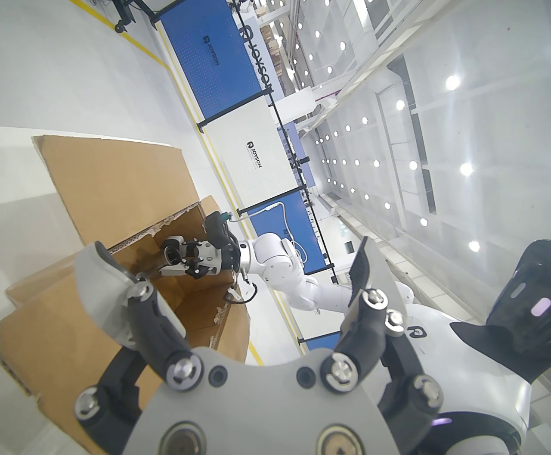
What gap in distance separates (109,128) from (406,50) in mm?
5985

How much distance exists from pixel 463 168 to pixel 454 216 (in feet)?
3.613

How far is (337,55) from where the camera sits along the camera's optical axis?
539.7 centimetres

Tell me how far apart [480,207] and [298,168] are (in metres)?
3.942

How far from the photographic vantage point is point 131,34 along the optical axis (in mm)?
2019

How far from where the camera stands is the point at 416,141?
4.776m

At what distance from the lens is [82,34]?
131.7 centimetres

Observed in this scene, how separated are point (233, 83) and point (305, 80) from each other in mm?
5080

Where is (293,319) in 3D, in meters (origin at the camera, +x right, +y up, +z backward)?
(0.559, -1.649, -3.811)

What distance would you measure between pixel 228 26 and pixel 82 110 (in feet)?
8.165

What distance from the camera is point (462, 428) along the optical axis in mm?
269

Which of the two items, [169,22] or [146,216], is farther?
[169,22]

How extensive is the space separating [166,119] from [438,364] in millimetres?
2729

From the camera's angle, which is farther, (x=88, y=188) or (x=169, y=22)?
(x=169, y=22)

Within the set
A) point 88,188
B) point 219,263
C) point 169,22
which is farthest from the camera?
point 169,22

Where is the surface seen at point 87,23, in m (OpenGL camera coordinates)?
(-1.370, 1.614, -1.392)

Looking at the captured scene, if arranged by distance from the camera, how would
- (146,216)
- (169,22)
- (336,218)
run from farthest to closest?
(336,218) > (169,22) > (146,216)

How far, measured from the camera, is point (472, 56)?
10.163 ft

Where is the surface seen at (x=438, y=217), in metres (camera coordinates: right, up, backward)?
(4.300, 0.336, -4.879)

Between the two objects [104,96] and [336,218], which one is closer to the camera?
[104,96]

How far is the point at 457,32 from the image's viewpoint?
10.269 ft

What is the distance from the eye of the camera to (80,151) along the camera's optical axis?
20.1cm

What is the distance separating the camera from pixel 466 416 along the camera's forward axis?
27.0 cm
